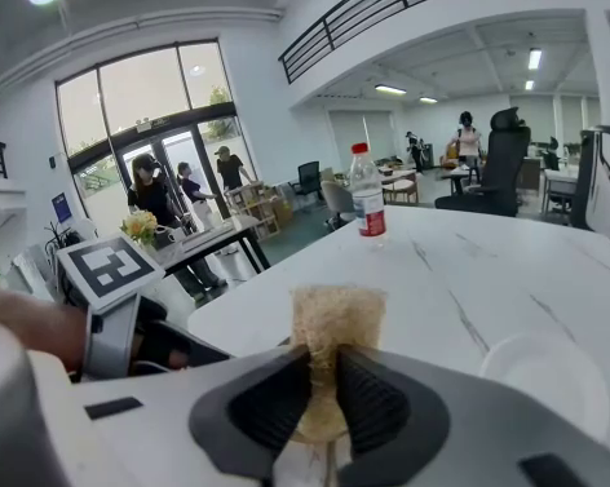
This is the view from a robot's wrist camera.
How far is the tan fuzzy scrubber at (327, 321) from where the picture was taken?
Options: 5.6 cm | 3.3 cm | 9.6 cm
9.6 cm
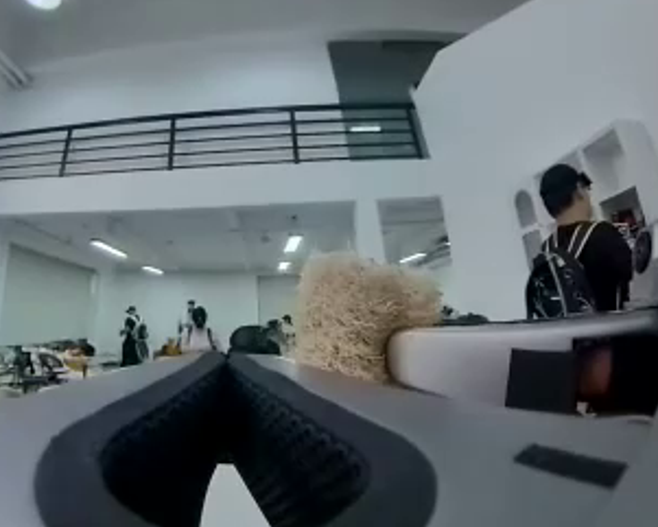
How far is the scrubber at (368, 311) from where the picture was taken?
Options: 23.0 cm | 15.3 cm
15.3 cm
